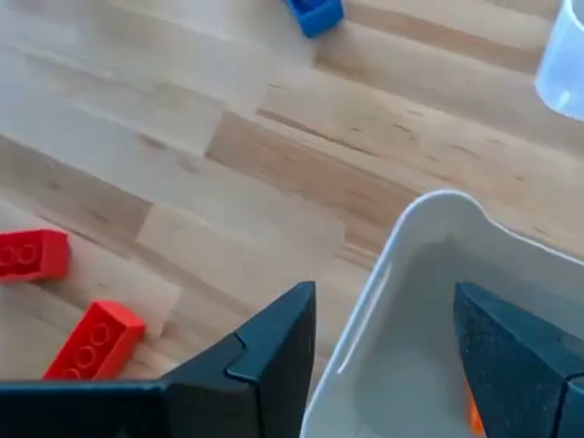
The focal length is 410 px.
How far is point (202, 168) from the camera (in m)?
0.295
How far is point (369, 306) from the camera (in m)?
0.187
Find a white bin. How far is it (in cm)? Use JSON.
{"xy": [388, 404], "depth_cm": 25.0}
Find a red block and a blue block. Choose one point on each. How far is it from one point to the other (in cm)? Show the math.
Red block: pixel (22, 256), depth ≈ 27.4 cm
Blue block: pixel (321, 18), depth ≈ 28.5 cm
Difference across the image ≈ 26.2 cm
Depth difference = 28.5 − 27.4 = 1.1 cm
Total distance = √(difference across the image² + depth difference²) = √(26.2² + 1.1²) = 26.2 cm
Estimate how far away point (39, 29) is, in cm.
34.0
